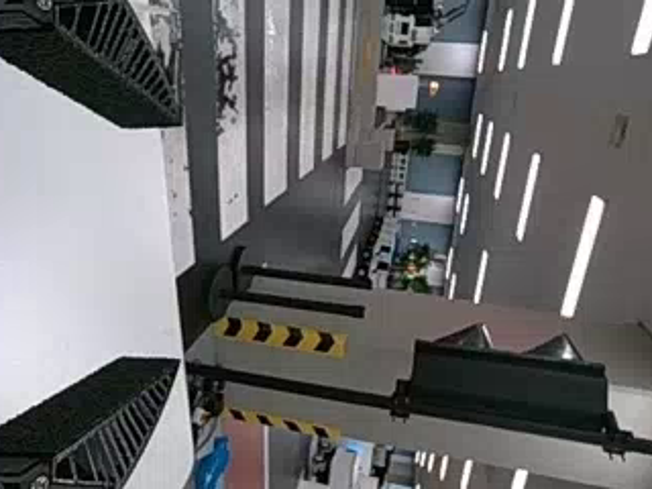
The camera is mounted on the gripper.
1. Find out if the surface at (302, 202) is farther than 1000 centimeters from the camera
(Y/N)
N
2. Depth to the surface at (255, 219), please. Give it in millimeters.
3165 millimeters
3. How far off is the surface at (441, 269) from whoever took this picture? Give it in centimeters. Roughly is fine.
1469 centimeters
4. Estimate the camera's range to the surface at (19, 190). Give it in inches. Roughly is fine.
16 inches
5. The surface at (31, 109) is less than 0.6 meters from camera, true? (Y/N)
Y
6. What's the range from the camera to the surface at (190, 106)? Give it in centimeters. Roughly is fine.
212 centimeters
